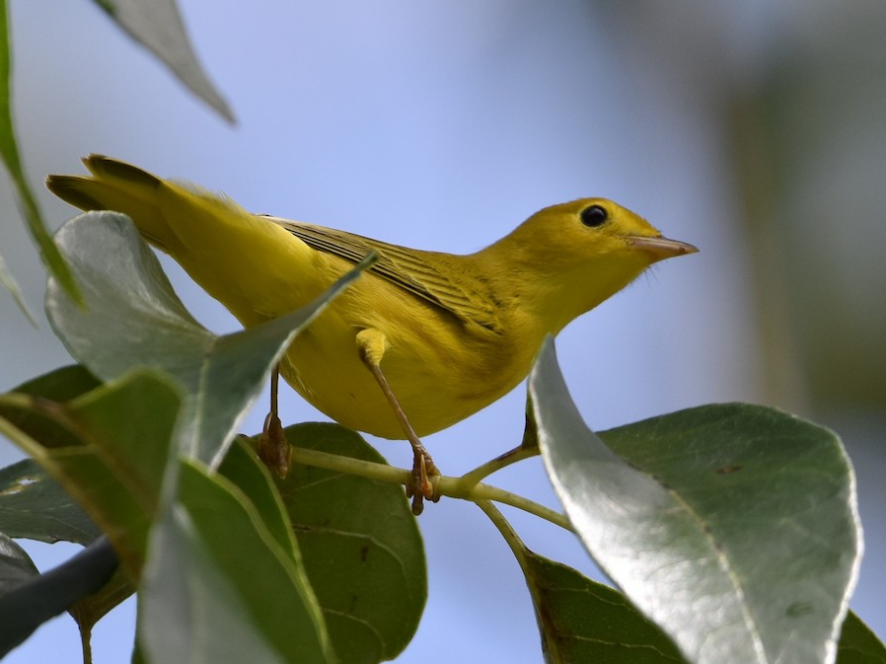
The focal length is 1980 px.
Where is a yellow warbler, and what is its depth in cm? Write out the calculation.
Location: (388, 311)
Opposite edges: (46, 184), (696, 250)
Span in the image = √((696 − 46)² + (250 − 184)²) = 653 px
Actual span ≈ 11.8 cm
Depth = focal length × actual span ÷ span in the image = 1980 × 11.8 ÷ 653 = 35.8 cm
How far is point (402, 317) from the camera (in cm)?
36.2
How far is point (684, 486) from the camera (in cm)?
22.2
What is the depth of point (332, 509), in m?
0.272
